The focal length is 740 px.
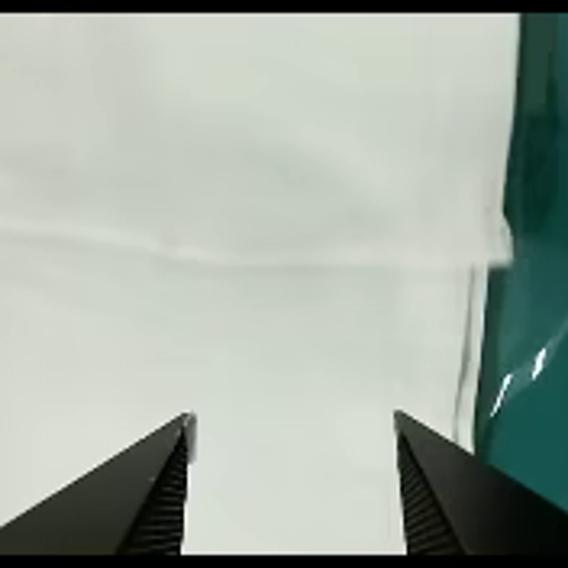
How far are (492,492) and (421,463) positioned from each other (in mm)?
30

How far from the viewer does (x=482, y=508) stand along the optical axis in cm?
12.4

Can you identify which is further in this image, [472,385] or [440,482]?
[472,385]

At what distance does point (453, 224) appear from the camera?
0.776 feet

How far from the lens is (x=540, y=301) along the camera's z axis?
0.24 metres

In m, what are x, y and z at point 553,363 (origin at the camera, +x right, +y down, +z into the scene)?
(0.088, 0.026, 0.245)

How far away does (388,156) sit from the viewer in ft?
0.77

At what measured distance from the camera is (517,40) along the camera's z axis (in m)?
0.21

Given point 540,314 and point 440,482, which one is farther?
point 540,314

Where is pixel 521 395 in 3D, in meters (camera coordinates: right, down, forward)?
(0.080, 0.038, 0.253)

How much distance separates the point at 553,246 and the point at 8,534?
0.599ft

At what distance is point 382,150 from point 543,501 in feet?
0.44

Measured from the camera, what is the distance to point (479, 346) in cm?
25.0

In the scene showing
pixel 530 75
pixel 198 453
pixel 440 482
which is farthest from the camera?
pixel 198 453

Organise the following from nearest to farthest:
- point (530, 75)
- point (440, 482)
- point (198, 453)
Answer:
1. point (440, 482)
2. point (530, 75)
3. point (198, 453)

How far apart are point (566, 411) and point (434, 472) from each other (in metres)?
0.12

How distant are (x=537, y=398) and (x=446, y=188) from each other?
7.9 cm

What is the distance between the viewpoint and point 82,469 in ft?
1.09

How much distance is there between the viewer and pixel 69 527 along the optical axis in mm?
107

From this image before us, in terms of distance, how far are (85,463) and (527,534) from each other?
0.26m

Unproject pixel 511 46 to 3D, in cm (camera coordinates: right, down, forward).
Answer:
(6.3, -6.6, 21.4)

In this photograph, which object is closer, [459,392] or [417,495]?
[417,495]

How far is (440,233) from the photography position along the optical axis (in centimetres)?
23.9
